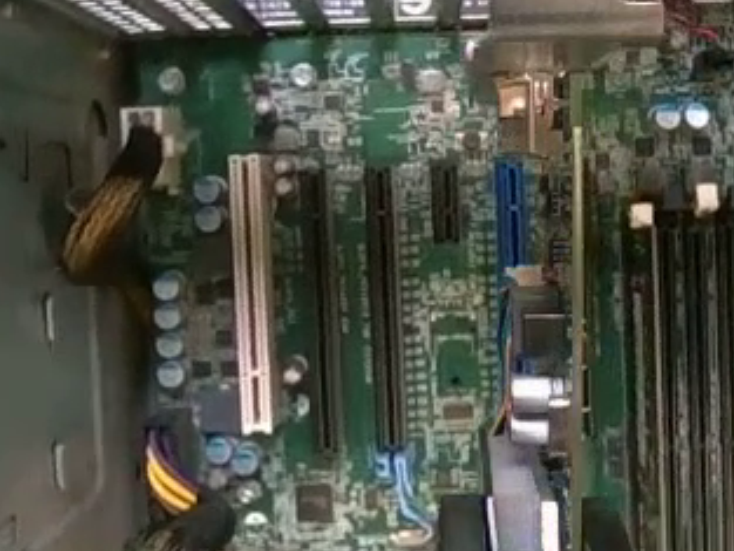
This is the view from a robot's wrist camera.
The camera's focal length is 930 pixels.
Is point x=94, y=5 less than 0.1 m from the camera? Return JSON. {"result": false}
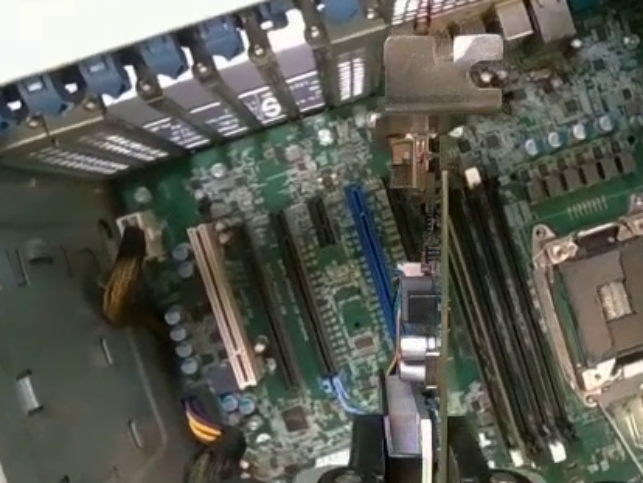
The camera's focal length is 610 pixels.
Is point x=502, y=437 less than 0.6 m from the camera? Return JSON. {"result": true}
